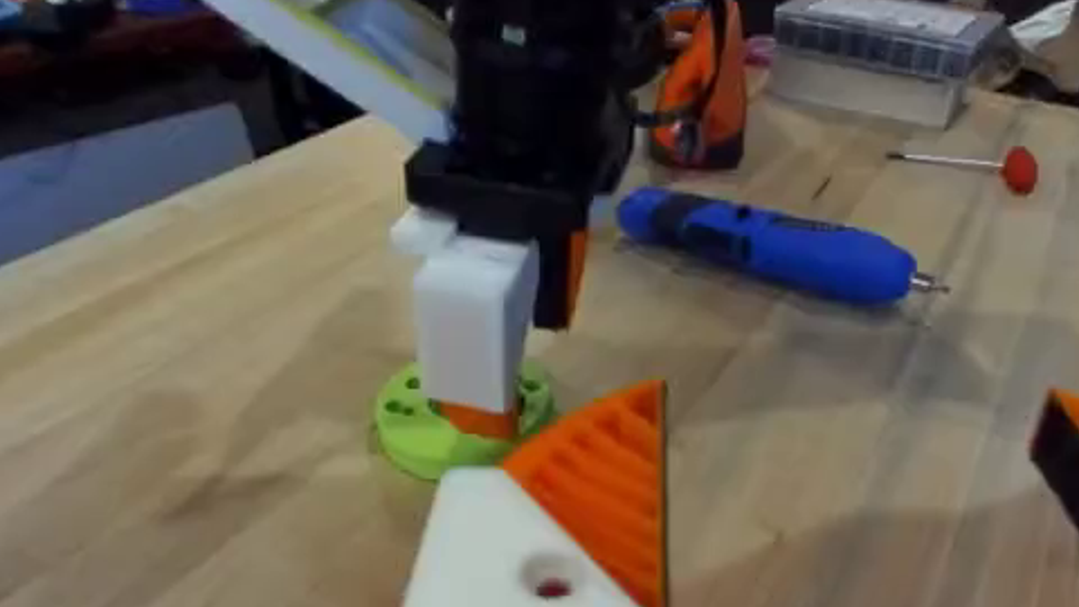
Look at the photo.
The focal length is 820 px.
Input: What is the distance between the lime-green round disc at 428,448 and the blue screwdriver at 837,261, measured point to point? Round it.
Output: About 11 in
Input: What's the overall length of the blue screwdriver at 837,261? Round it.
Output: About 9 in
Input: Need to know the nearer one: the lime-green round disc at 428,448 or the blue screwdriver at 837,261.
Output: The lime-green round disc
